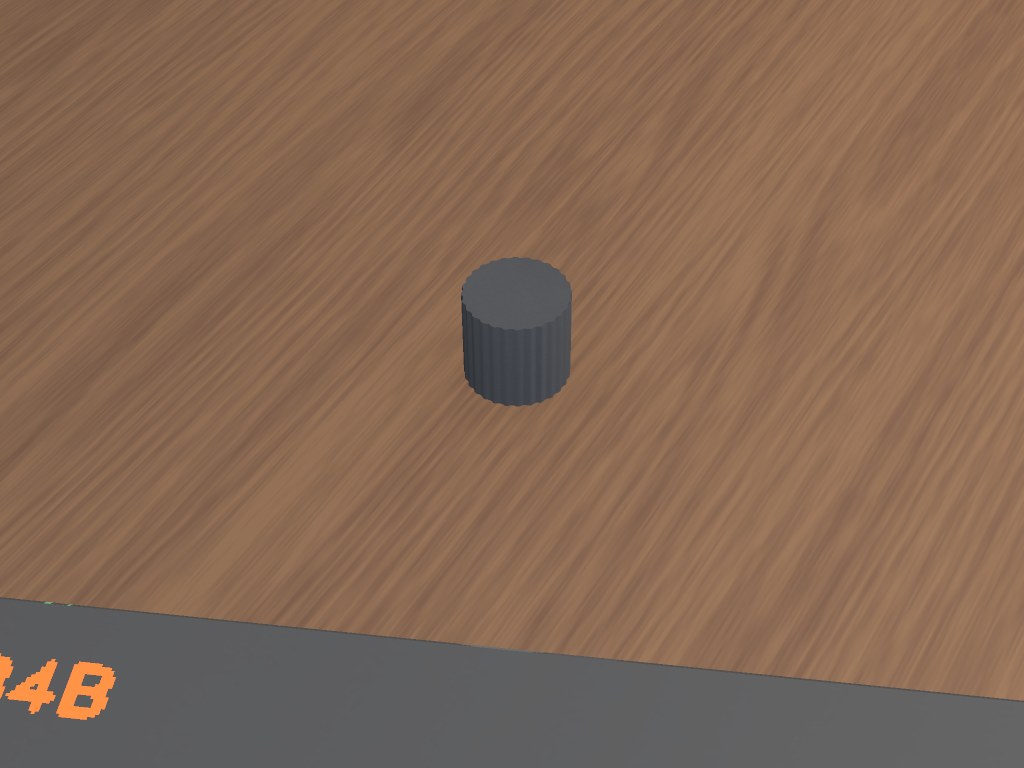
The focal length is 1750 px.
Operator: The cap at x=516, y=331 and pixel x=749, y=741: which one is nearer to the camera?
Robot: The closer one is pixel x=749, y=741.
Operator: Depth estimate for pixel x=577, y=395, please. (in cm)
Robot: Roughly 42.8 cm.
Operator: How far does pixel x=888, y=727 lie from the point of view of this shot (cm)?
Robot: About 16.6 cm from the camera.
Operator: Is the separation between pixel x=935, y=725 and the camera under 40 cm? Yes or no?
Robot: Yes.
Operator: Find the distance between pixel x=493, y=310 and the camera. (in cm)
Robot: The depth is 41.3 cm.
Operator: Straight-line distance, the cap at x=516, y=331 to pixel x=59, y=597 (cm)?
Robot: Straight line: 11.9 cm.
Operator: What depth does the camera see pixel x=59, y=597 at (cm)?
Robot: It's 38.5 cm away.
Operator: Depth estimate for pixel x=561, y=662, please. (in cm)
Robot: Somewhere near 17.2 cm.
